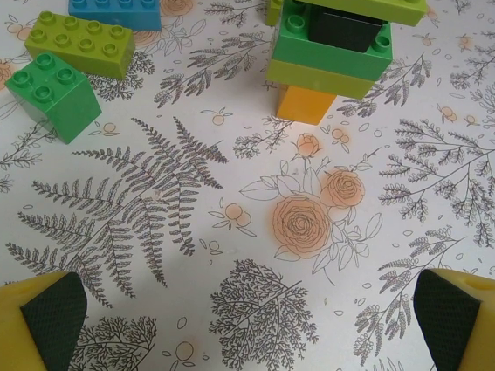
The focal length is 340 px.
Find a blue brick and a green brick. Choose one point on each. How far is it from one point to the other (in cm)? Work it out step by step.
Blue brick: at (115, 3), depth ≈ 24.7 cm
Green brick: at (53, 94), depth ≈ 18.7 cm
Difference in the image plane ≈ 8.0 cm
Depth difference = 24.7 - 18.7 = 6.0 cm
Total distance = sqrt(difference in the image plane^2 + depth difference^2) = sqrt(8.0^2 + 6.0^2) = 10.0 cm
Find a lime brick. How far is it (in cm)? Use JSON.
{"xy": [82, 43], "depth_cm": 22.7}
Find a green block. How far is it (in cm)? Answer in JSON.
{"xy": [331, 48], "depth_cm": 18.0}
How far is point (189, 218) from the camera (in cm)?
20.9
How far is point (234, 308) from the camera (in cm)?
19.2
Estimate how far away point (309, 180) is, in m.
0.231
